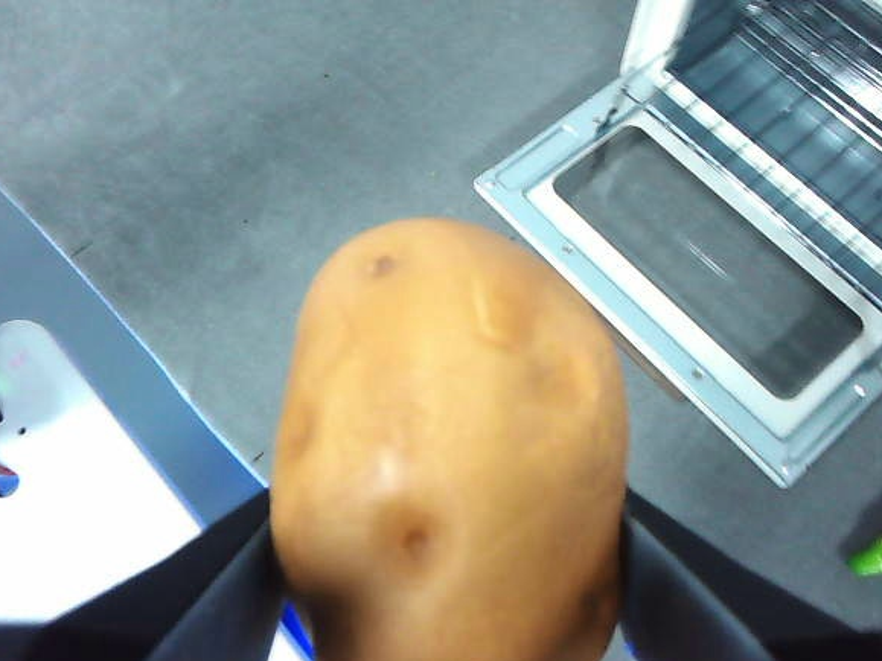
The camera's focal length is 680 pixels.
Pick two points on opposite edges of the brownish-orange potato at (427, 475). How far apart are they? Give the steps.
Real span ~ 5.3 cm
Endpoints: (274, 467), (623, 487)
Span in pixels = sqrt((623 - 274)**2 + (487 - 467)**2) = 350 px
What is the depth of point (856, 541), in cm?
45.4
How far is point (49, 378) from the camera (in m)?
0.498
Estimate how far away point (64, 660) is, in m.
0.061
